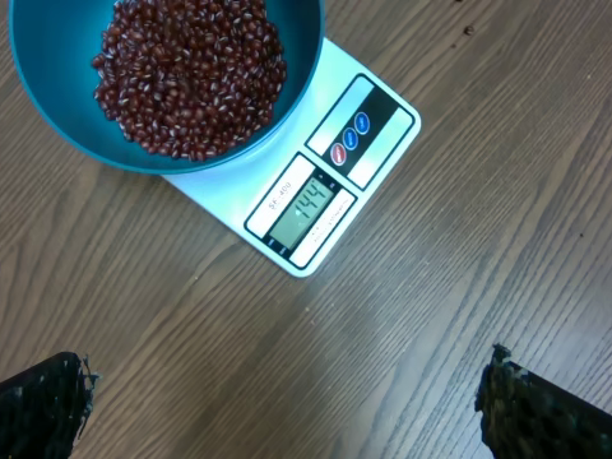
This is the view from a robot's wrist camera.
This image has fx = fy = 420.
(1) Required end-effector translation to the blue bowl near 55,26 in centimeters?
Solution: To get to the blue bowl near 55,26: 13.9 cm to the left, 7.4 cm up and 20.3 cm forward.
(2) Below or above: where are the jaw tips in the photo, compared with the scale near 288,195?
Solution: The jaw tips appear below the scale near 288,195 in the photo.
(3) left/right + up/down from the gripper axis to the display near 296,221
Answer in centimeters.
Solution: To center the display near 296,221 on the tool axis, the gripper moves 0.5 cm to the right and 5.4 cm down.
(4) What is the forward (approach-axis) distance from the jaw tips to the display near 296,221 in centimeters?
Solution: I'd say 20.2 cm.
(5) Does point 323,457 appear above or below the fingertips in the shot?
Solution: Point 323,457 appears below the fingertips in the shot.
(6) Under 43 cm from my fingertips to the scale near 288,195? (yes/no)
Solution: yes
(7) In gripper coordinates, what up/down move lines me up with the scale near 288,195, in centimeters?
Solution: For the arm to point straight at the scale near 288,195, its up/down shift in gripper coordinates is 3.7 cm down.
